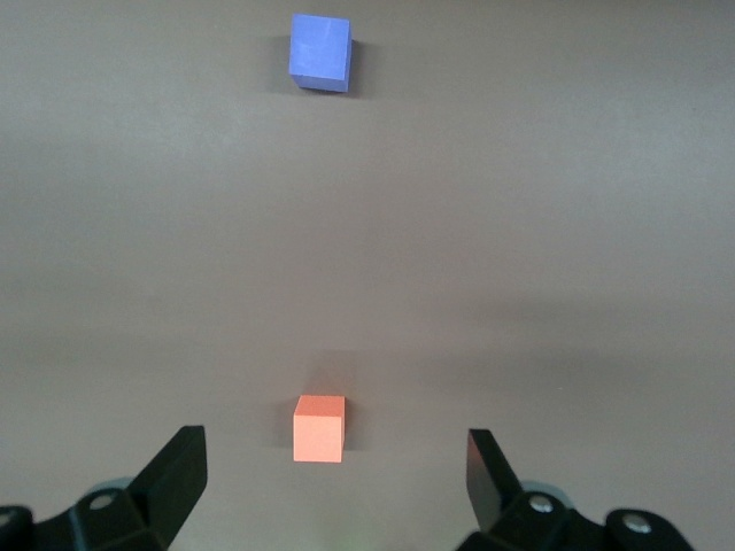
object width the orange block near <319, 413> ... 2.4 inches
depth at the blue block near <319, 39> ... 18.2 inches
